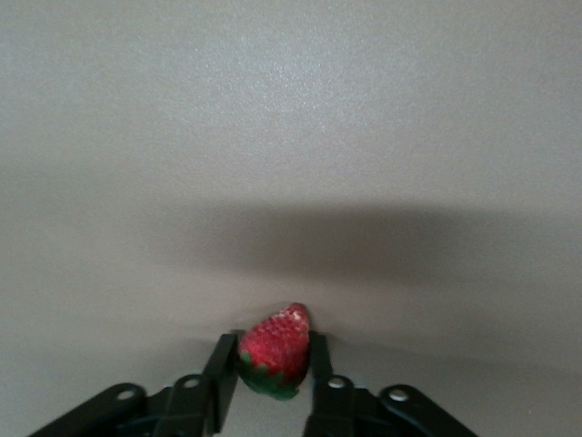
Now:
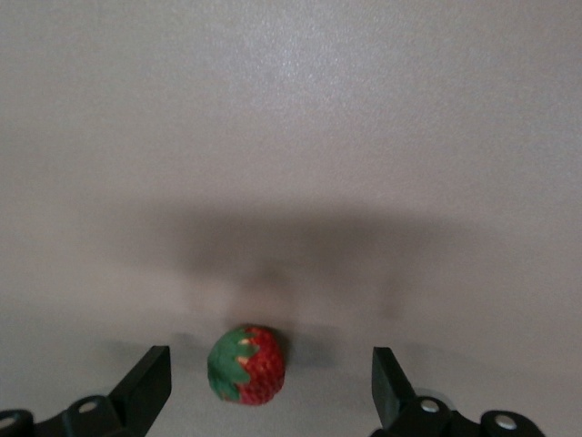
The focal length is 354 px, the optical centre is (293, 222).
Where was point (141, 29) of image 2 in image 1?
out of view
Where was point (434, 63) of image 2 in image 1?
[194, 237]
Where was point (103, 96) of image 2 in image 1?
out of view
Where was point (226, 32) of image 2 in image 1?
[26, 227]
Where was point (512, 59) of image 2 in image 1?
[261, 228]
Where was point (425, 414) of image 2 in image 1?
on the gripper
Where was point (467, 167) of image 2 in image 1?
[243, 320]
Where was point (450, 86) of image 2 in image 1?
[212, 254]
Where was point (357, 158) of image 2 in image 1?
[148, 319]
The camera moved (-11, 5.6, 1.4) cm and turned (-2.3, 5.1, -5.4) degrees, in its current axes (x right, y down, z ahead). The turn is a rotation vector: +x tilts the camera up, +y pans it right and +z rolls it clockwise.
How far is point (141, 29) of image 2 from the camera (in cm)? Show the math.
Same point in image 1: out of view, so can't triangulate
Depth ≈ 13.4 cm
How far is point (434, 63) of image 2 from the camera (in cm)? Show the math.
Same point in image 1: (194, 237)
Lens distortion: small
With the camera's turn undone = (194, 237) rotated by (2.3, -5.1, 5.4) degrees = (159, 212)
Shift in x = 159 - 434 = -275 px
Pixels from centre = 159 - 293 = -134 px
Depth = (focal length * move right - pixels from centre * move ahead) / shift = (354 * (-11) - (-134) * 1.4) / (-275) = (-3894 - (-187.6)) / (-275) = -3706.4 / (-275) = 13.5 cm
